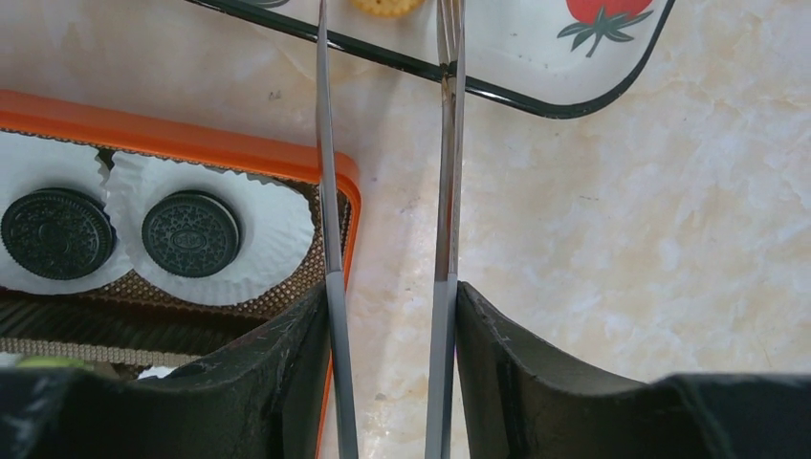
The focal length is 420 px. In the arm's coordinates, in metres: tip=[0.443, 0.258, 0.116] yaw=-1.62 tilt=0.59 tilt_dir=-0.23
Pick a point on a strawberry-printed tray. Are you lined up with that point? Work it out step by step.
Strawberry-printed tray: at (558, 52)
Going straight down, the gripper lands at: (378, 221)
Error right in the image ~ 0.093 m
Error up in the image ~ 0.091 m
Image right, in the arm's axes = (cos(yaw), sin(yaw)) = (cos(-1.62), sin(-1.62)) = (-0.049, -0.999)
Image up, in the arm's axes = (-sin(yaw), cos(yaw)) = (0.999, -0.049)
Move = error right * image right + error up * image up = 0.093 * (-0.049, -0.999) + 0.091 * (0.999, -0.049) = (0.086, -0.097) m
New position = tip + move = (0.443, 0.258) + (0.086, -0.097) = (0.529, 0.161) m
Distance to move = sqrt(0.086**2 + (-0.097)**2) = 0.130 m
Lined up (within 0.02 m)? 0.130 >= 0.02, so no
